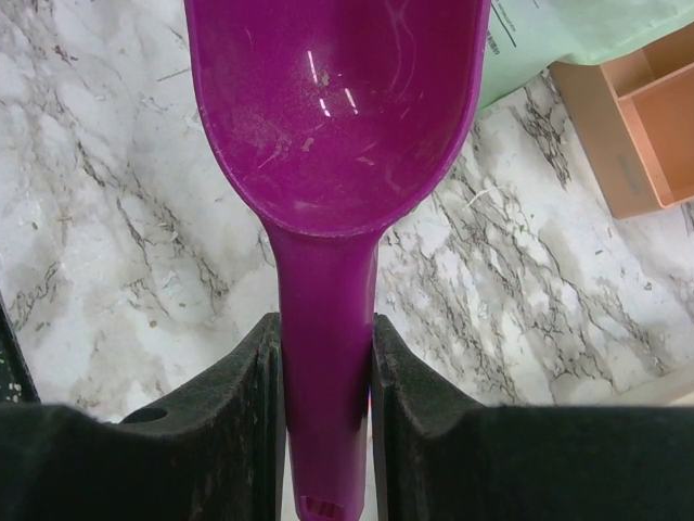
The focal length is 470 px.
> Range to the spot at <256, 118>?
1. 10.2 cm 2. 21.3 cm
1
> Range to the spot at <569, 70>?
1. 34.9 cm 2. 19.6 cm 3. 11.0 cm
1
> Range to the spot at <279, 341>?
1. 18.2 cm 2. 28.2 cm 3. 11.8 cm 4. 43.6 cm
3
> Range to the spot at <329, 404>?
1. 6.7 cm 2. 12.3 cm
2
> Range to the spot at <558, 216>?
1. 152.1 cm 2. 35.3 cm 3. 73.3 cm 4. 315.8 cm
2
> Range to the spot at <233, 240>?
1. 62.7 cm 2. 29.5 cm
2
